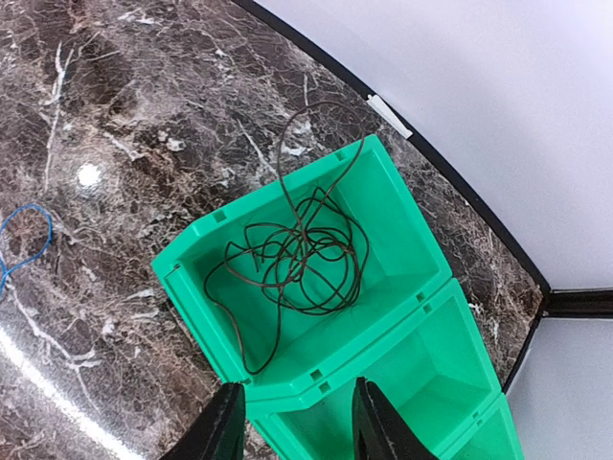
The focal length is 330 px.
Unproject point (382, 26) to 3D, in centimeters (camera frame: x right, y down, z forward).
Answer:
(8.3, -20.0, 27.2)

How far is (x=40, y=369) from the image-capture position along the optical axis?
0.668 ft

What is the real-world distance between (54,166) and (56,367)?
0.175 meters

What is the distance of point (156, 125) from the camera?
0.264m

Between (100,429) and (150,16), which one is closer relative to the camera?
(100,429)

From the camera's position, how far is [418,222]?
0.220 metres

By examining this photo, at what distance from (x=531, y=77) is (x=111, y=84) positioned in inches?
14.98

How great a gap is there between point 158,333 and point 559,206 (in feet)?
1.385

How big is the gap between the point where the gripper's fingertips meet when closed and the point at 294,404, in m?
0.106

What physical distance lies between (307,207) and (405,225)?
0.082 metres

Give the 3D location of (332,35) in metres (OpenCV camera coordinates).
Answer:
(0.039, -0.215, 0.319)

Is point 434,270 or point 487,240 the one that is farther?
point 487,240

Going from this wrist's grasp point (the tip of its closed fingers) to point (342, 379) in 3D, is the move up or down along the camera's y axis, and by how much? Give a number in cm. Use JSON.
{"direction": "down", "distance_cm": 4.0}

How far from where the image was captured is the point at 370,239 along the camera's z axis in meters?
0.283

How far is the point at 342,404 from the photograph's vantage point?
264mm

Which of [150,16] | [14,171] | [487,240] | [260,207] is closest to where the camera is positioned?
[260,207]

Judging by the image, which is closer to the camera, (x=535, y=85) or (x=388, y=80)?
(x=535, y=85)

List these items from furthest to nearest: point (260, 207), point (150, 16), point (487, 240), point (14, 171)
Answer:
point (487, 240) > point (150, 16) > point (14, 171) > point (260, 207)

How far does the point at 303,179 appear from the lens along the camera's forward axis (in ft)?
0.673

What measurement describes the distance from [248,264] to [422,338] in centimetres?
17.8

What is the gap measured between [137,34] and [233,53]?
107mm

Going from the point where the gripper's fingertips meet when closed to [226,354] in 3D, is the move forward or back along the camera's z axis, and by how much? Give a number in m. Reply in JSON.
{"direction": "forward", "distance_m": 0.116}

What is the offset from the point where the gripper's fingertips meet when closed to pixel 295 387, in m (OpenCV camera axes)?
(-0.002, 0.042, 0.089)

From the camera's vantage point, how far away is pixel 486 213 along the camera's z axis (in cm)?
36.2

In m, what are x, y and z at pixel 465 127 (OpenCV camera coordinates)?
(0.179, -0.109, 0.307)

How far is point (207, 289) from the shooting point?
25.4cm

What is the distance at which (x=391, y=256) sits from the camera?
0.268m
